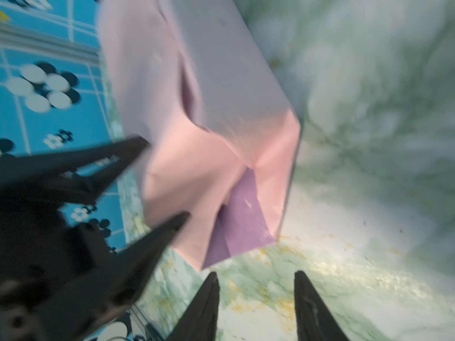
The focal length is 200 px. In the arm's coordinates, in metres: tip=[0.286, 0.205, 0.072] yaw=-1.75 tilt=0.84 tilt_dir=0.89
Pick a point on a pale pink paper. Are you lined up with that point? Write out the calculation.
Pale pink paper: pixel (209, 178)
Spot straight below the gripper: (317, 238)
Offset right in the picture ≈ -0.075 m
Offset up in the picture ≈ 0.037 m
Picture right, in the arm's axes = (cos(yaw), sin(yaw)) = (cos(-1.75), sin(-1.75)) = (-0.178, -0.984)
Picture up, in the arm's axes = (-sin(yaw), cos(yaw)) = (0.984, -0.178)
Move = offset right × picture right + offset up × picture up = -0.075 × (-0.178, -0.984) + 0.037 × (0.984, -0.178) = (0.050, 0.067) m
Target = tip + move = (0.286, 0.205) + (0.050, 0.067) = (0.336, 0.272) m
Length of the move = √(0.050² + 0.067²) = 0.084 m
Lined up (within 0.02 m)? 0.084 ≥ 0.02, so no
